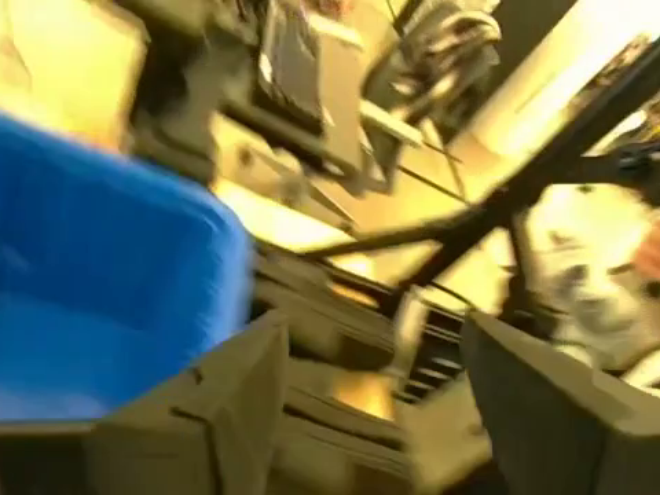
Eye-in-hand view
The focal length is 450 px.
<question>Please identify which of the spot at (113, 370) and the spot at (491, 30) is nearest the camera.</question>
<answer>spot at (113, 370)</answer>
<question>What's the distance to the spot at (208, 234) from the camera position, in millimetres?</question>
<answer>378</answer>
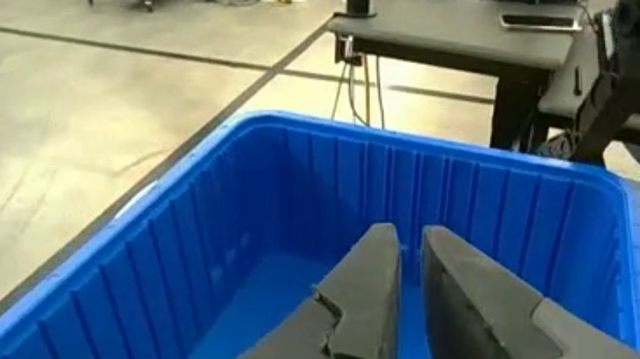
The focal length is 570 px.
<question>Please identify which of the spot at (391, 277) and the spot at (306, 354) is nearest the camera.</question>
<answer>spot at (306, 354)</answer>
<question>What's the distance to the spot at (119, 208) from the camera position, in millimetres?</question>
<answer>2172</answer>
